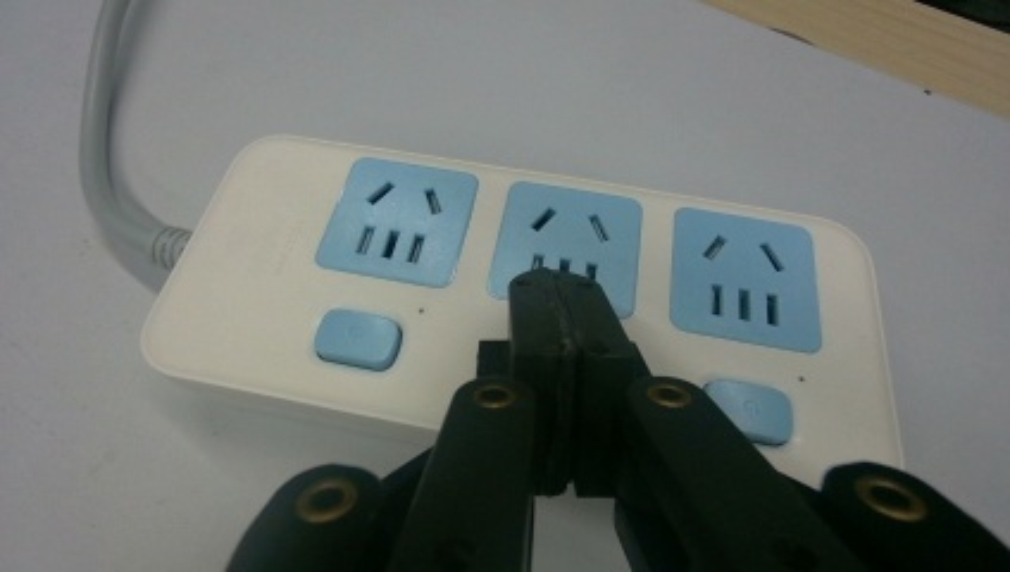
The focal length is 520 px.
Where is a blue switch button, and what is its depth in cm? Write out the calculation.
Pixel: (356, 334)
Opposite edges: (318, 332), (398, 346)
Apparent size = √((398 − 318)² + (346 − 332)²) = 81 px
True size ≈ 1.8 cm
Distance from the camera = focal length × true size / apparent size = 520 × 1.8 / 81 = 11.6 cm
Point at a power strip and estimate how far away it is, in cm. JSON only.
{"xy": [332, 303], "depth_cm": 11.8}
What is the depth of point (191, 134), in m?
0.181
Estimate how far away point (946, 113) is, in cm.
18.8
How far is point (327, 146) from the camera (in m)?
0.141
